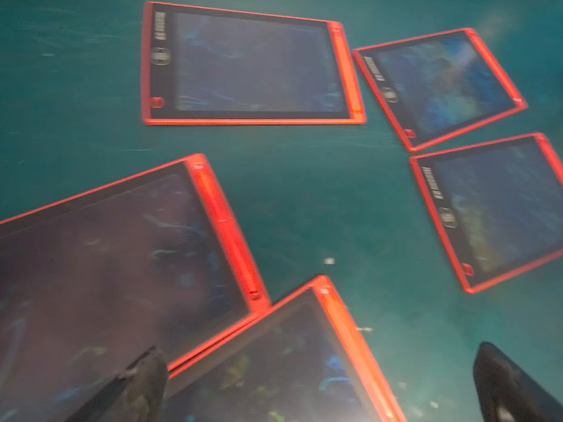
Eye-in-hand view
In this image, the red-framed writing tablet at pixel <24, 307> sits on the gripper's left.
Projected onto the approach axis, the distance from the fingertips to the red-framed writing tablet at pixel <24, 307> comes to 3.3 in.
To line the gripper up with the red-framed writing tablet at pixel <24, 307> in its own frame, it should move 7.8 in left and 3.1 in down.
